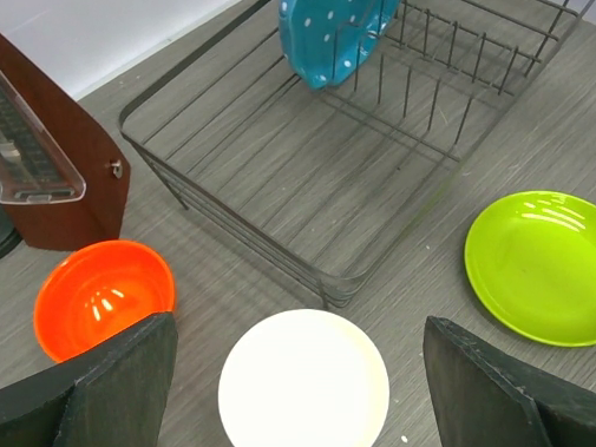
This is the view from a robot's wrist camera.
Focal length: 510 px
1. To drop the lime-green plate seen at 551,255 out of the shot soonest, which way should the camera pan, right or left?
Left
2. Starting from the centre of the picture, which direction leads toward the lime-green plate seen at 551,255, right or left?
Right
